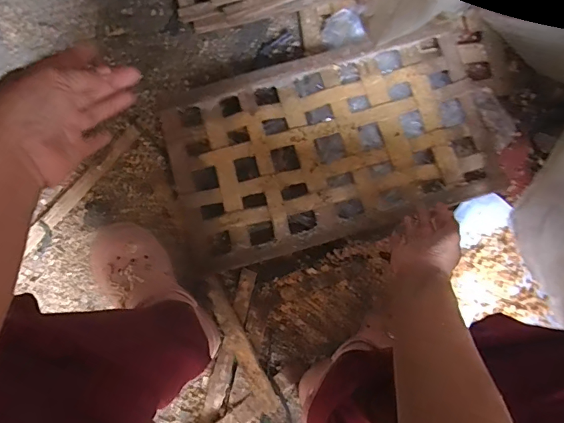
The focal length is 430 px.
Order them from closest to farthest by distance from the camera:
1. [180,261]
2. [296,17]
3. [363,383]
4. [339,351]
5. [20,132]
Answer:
[20,132] → [363,383] → [339,351] → [180,261] → [296,17]

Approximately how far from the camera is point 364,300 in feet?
2.33

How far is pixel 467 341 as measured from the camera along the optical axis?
0.39 metres

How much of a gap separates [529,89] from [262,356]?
68.9 cm

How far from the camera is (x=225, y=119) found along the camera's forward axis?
774 mm

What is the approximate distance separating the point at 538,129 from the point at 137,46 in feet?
2.59

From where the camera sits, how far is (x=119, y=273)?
2.126 ft

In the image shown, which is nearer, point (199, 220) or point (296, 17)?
point (199, 220)

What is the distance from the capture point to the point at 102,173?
77.9cm

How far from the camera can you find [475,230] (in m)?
0.74

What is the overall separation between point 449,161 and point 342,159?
18.0 cm

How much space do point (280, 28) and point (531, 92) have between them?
0.49 meters

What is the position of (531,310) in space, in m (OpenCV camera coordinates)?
(0.413, 0.165, 0.706)

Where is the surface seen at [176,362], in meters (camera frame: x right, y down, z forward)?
(-0.129, 0.184, 0.524)

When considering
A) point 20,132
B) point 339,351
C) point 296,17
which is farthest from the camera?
point 296,17

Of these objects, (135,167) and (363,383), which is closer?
(363,383)

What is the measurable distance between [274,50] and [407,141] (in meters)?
0.32

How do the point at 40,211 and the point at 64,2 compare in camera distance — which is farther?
the point at 64,2

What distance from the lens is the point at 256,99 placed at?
31.82 inches

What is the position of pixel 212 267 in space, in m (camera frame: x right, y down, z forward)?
(-0.115, 0.093, 0.716)

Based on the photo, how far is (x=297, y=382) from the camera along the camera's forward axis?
693 millimetres

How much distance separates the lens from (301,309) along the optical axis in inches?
28.31

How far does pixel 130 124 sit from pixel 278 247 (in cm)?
36.7
